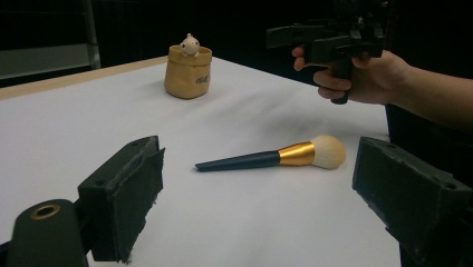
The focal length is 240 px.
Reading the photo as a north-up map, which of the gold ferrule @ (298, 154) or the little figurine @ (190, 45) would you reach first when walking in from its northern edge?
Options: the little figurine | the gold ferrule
the little figurine

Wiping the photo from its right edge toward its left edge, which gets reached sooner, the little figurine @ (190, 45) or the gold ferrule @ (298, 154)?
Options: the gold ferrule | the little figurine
the gold ferrule

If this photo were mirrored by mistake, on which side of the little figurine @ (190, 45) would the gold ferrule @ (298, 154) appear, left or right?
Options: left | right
left

